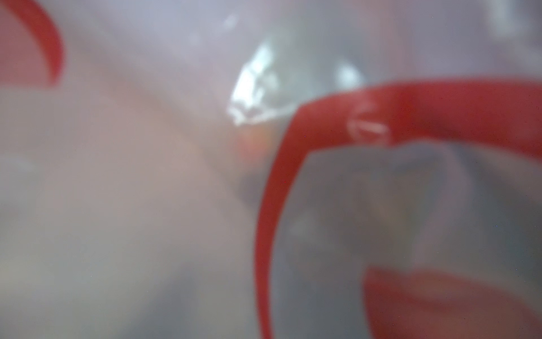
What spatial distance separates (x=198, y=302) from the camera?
0.087 metres

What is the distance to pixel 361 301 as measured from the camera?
0.351 ft

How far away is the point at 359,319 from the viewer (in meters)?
0.062

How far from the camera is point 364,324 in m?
0.060

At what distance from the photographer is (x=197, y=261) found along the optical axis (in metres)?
0.097

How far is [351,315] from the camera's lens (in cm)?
6.5

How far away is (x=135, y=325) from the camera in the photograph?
0.078m

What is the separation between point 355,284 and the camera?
11.1 centimetres

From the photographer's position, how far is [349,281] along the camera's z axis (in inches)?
4.37
